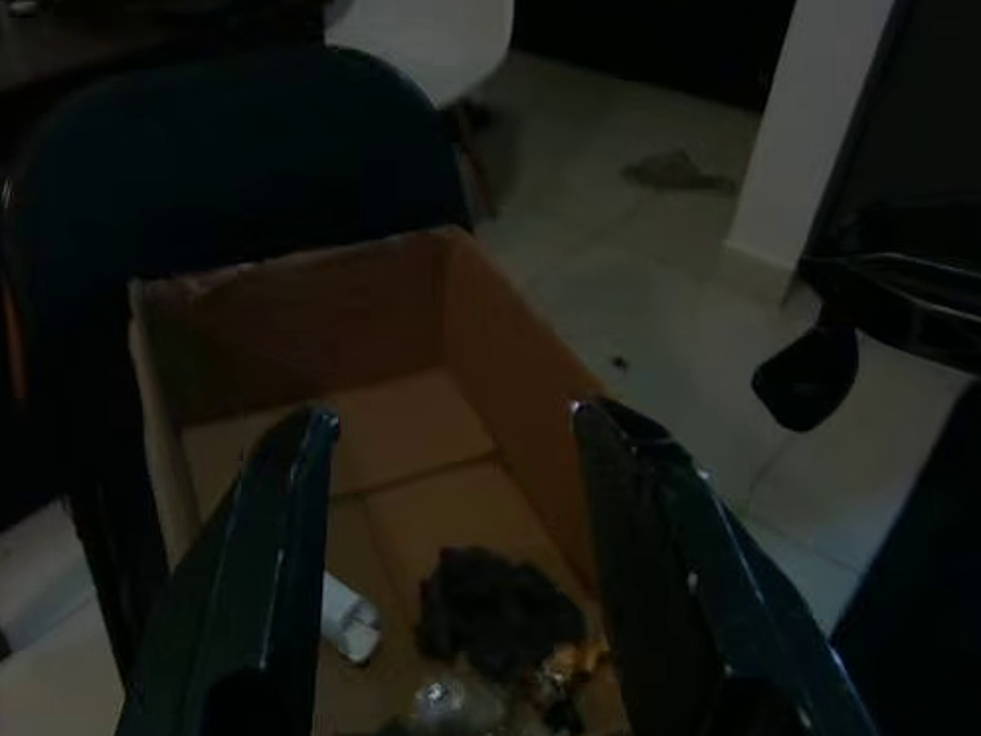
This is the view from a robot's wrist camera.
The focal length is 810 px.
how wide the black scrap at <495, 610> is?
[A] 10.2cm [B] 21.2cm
A
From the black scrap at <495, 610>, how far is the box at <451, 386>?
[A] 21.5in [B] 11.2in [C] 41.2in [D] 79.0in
B
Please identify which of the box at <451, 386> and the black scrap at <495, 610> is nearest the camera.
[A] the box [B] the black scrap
B
